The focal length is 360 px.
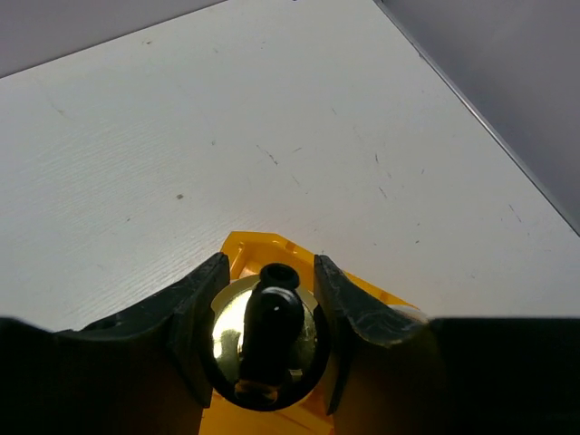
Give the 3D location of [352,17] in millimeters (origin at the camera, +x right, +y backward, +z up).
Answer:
(97, -498, 287)

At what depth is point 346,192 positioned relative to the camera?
40.9 centimetres

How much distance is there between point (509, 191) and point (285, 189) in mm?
289

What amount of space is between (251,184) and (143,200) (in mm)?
114

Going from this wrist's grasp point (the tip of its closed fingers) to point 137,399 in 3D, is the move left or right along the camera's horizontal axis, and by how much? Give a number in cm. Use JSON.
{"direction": "left", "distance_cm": 2.0}

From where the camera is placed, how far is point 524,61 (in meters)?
0.447

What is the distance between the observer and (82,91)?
392 millimetres

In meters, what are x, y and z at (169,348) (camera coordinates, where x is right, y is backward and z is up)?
(-0.023, -0.073, -0.026)

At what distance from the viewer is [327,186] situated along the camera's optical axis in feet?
1.335

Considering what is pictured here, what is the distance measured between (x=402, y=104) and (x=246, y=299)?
433 millimetres

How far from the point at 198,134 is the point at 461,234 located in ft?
1.068

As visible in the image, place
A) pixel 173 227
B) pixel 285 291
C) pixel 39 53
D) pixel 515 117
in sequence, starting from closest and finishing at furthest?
pixel 285 291
pixel 173 227
pixel 39 53
pixel 515 117

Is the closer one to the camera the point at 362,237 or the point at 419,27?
the point at 362,237

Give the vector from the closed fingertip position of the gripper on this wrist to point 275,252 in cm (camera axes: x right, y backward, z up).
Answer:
(-0.1, -15.9, -1.0)

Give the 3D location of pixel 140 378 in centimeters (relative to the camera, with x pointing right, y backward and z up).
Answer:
(-2.4, -5.9, -2.6)

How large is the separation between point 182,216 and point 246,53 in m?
0.229

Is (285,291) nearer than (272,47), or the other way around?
(285,291)

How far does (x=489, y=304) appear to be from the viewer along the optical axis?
393 millimetres

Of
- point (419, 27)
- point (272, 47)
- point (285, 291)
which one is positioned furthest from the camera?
point (419, 27)

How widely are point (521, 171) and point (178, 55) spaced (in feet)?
1.507

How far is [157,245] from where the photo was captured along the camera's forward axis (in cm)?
35.4

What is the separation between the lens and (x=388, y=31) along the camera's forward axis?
502 mm

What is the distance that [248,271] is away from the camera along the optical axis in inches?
13.33

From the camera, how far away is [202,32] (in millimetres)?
446

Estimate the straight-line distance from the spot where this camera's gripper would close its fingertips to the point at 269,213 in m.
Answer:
0.237

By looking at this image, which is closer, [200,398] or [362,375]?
[362,375]

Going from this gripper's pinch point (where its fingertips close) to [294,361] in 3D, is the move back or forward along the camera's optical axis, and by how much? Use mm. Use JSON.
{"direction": "back", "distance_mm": 52}
